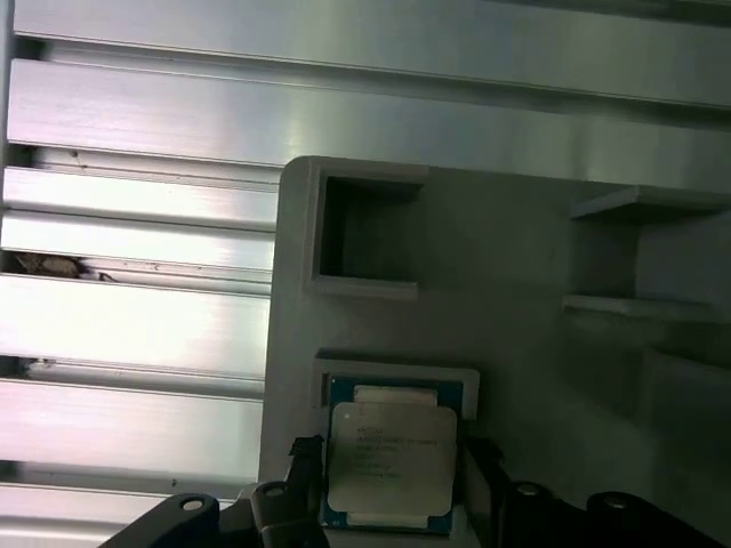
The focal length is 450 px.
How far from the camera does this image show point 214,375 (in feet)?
0.559

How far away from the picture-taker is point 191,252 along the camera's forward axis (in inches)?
6.67

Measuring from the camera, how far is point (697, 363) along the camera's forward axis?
0.148 m

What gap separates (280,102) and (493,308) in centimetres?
11.0

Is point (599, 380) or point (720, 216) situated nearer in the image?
point (720, 216)

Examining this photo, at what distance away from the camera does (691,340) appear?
0.554 ft

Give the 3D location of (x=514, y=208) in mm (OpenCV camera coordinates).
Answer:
(54, -26, 165)

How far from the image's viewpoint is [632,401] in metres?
0.169

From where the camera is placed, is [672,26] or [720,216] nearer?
[720,216]

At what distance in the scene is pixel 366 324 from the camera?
0.540ft

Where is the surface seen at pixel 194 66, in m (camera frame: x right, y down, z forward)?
(-0.064, -0.080, 0.167)

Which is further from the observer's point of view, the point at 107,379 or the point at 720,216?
the point at 107,379

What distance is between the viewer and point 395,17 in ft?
0.550

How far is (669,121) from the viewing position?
0.174 metres

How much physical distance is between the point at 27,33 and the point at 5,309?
103mm

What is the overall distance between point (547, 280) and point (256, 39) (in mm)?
140

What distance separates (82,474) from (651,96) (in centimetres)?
26.2
